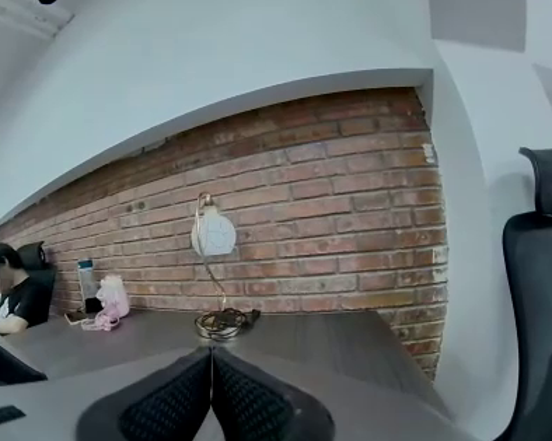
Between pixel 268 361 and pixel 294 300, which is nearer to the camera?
pixel 268 361

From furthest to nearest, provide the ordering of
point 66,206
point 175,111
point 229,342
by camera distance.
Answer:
point 66,206 > point 175,111 > point 229,342

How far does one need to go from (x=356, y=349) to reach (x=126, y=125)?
947 millimetres

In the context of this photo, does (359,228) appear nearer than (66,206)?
Yes

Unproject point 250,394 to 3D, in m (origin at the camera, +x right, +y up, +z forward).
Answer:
(-0.007, -0.072, 0.072)

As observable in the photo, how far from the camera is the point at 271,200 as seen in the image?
0.67m

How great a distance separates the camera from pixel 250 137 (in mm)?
687

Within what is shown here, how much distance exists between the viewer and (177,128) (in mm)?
633

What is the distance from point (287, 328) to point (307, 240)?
0.26m

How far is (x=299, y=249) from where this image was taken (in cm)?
65.5

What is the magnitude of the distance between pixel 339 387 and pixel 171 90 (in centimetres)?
87.7

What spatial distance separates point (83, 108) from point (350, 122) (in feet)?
3.51

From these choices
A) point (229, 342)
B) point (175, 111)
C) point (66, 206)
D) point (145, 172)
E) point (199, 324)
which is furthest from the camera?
point (66, 206)

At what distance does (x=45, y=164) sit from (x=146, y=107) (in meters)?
0.73

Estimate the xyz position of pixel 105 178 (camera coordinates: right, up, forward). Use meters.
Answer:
(-0.757, 0.217, 0.761)

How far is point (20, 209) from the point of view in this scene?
0.79m

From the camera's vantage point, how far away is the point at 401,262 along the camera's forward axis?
2.028 ft

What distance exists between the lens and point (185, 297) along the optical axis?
689 millimetres

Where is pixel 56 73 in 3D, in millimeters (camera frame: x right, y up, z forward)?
(-1201, 955, 702)

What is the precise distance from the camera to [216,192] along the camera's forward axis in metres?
0.69

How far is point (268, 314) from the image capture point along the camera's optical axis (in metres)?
0.64

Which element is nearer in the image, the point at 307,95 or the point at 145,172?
the point at 307,95

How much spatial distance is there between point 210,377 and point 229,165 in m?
0.67
